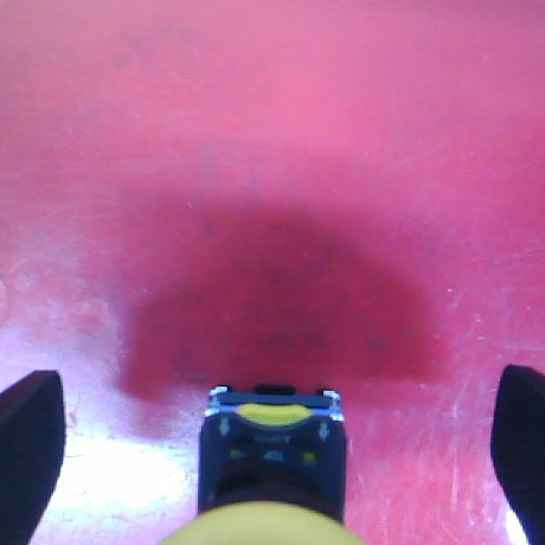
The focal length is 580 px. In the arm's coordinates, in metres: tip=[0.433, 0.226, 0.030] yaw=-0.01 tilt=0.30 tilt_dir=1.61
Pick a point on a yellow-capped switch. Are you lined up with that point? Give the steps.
Yellow-capped switch: at (271, 456)
Going straight down, the gripper lands at: (280, 411)
Gap right in the picture ≈ -0.001 m
Gap up in the picture ≈ -0.007 m
Picture right, in the arm's axes = (cos(yaw), sin(yaw)) = (cos(-0.01), sin(-0.01)) = (1.000, -0.010)
Picture up, in the arm's axes = (-sin(yaw), cos(yaw)) = (0.010, 1.000)
Move = gap right × picture right + gap up × picture up = -0.001 × (1.000, -0.010) + (-0.007) × (0.010, 1.000) = (-0.001, -0.007) m
Goal = tip + move = (0.433, 0.226) + (-0.001, -0.007) = (0.432, 0.219) m
Distance to move = √((-0.001)² + (-0.007)²) = 0.007 m
Lined up (within 0.02 m)? 0.007 < 0.02, so yes
